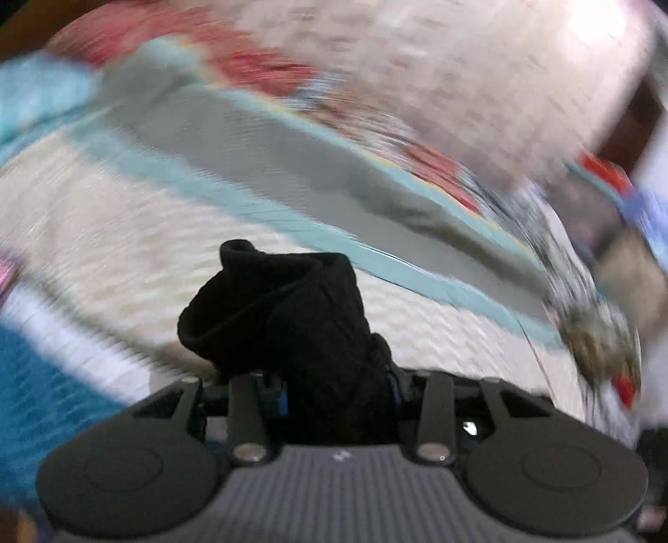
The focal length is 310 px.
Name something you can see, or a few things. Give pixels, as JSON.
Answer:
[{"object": "pants", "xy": [292, 317]}]

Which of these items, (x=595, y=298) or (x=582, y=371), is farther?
(x=595, y=298)

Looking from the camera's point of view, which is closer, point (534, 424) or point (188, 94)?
point (534, 424)

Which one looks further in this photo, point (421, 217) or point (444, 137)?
point (444, 137)

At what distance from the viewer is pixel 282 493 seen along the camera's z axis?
4.8 cm

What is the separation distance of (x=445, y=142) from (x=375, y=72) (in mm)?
476

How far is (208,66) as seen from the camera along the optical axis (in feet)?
2.012

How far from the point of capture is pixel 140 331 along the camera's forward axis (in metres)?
0.242

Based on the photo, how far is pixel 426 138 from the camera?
1.311 meters

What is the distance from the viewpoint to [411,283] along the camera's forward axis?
1.846ft

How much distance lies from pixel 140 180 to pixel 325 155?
0.403 meters

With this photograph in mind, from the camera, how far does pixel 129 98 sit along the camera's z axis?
0.461 meters

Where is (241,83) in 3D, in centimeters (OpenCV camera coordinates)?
(-28.3, -57.5, 71.2)

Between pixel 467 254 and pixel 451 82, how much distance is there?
36.05 inches

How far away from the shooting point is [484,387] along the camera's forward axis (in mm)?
85

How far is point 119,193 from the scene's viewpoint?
1.195 ft

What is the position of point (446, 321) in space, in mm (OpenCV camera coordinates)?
(185, 63, 520)

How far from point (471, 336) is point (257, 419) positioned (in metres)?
0.519
